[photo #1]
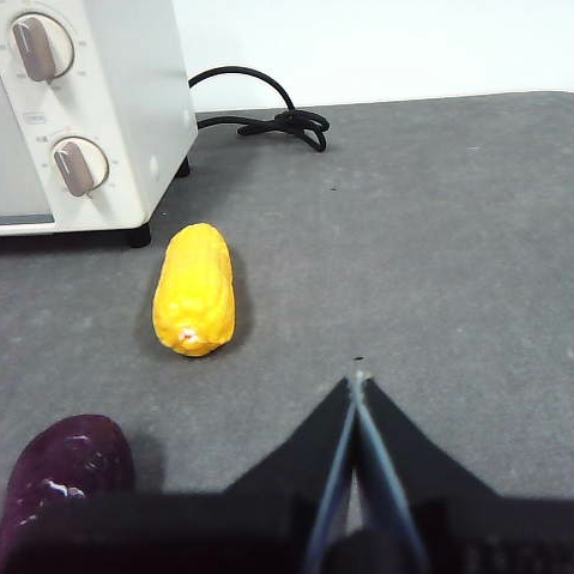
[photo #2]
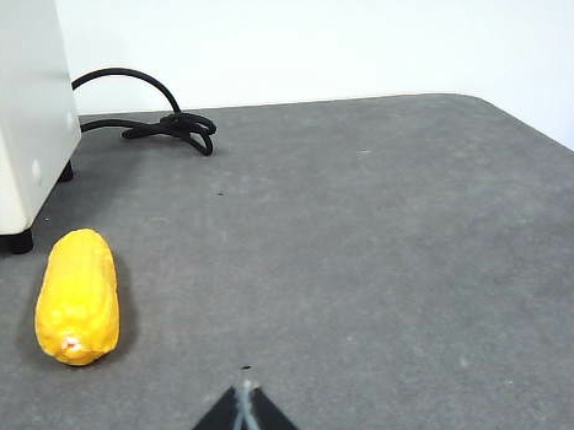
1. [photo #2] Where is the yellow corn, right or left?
left
